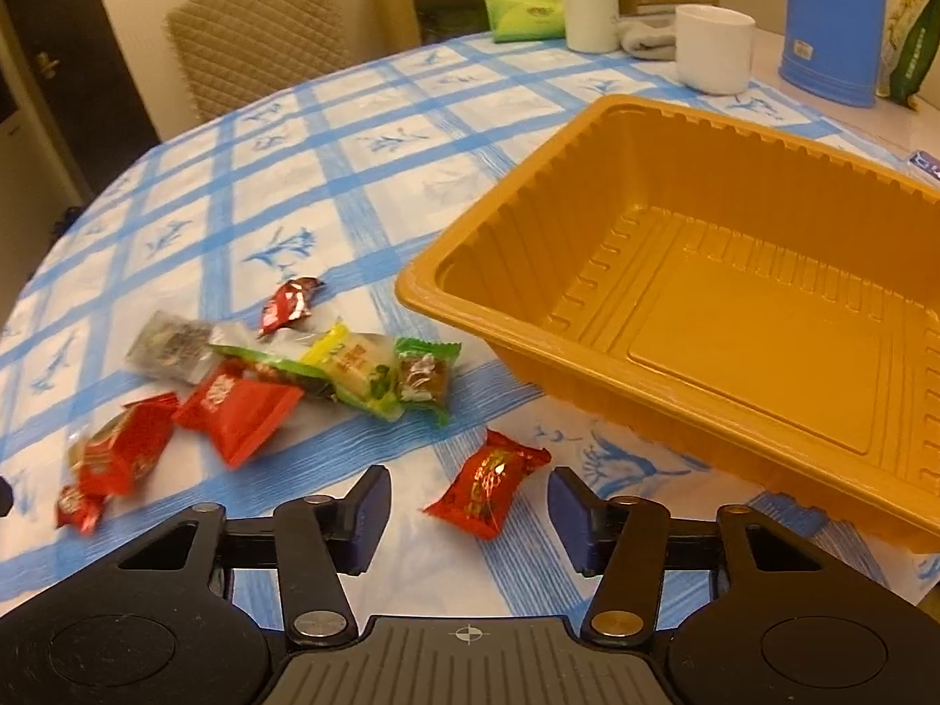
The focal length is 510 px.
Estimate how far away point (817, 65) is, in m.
0.397
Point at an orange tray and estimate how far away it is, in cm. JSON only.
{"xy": [783, 311], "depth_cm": 22.8}
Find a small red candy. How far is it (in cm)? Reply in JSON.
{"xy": [475, 503], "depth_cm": 17.8}
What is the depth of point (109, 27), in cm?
183.0
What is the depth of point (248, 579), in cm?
17.8
